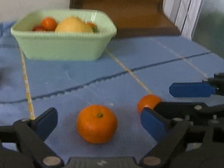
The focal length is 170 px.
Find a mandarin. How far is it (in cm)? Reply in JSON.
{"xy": [97, 124], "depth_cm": 13.9}
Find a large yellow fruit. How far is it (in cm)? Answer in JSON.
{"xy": [74, 25], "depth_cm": 25.2}
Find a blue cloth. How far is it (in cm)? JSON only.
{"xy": [75, 78], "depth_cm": 23.2}
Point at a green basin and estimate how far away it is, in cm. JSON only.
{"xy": [61, 49], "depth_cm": 25.2}
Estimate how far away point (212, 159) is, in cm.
5.1
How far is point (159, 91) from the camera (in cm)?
23.2
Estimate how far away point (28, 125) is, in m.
0.100
